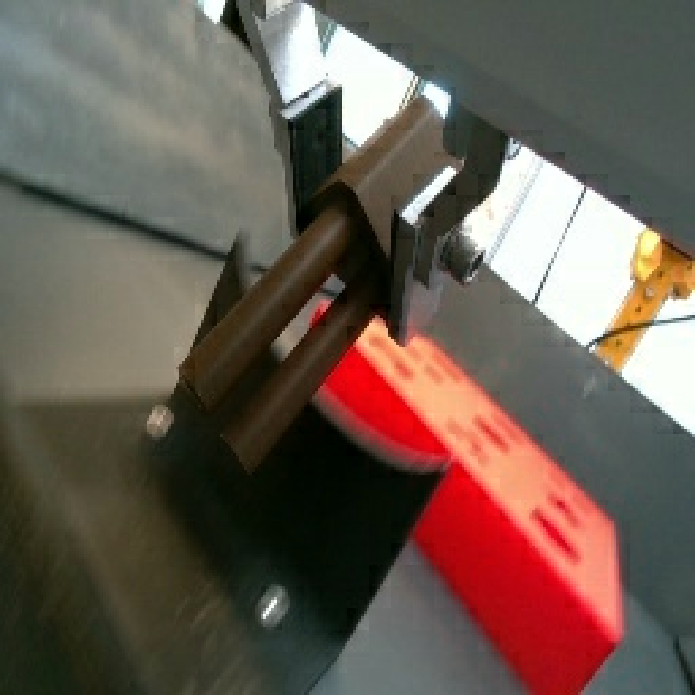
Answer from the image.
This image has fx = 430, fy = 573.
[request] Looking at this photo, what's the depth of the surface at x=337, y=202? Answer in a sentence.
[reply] It's roughly 0.127 m from the lens.
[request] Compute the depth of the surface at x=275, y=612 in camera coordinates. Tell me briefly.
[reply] About 0.145 m.
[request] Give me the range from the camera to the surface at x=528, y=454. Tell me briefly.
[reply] About 0.381 m.
